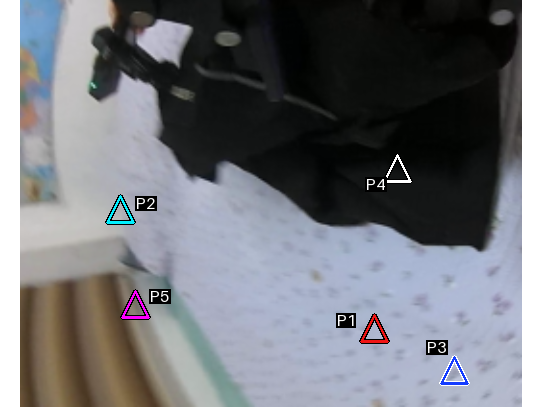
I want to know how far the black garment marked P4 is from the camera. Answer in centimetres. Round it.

Depth: 21 cm.

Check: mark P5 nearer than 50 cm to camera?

No

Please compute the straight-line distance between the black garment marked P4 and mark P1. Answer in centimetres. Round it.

Around 19 cm, point to point.

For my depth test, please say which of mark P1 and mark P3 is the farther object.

That would be mark P1.

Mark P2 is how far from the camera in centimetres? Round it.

Roughly 118 cm from the viewpoint.

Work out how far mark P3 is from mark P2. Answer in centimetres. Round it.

Close to 131 cm.

